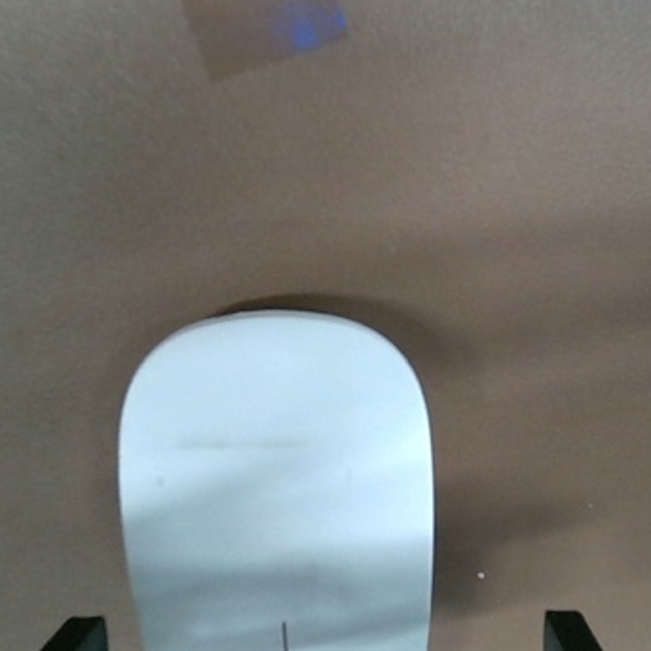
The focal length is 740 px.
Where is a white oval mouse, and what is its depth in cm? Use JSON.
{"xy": [276, 454], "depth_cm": 13.6}
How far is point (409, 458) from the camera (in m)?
0.138
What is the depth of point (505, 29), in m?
0.123
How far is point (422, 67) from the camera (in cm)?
12.5
